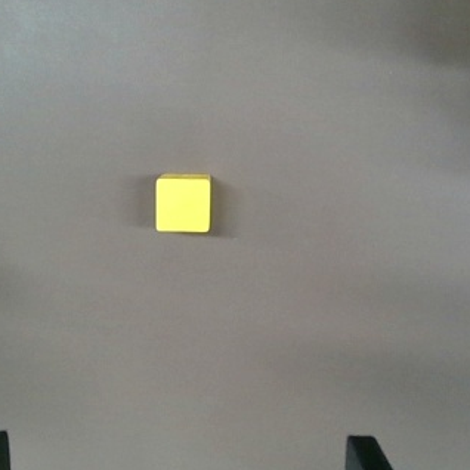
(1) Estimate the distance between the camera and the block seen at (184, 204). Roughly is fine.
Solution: 0.53 m
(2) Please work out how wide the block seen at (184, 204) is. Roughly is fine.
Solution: 0.05 m
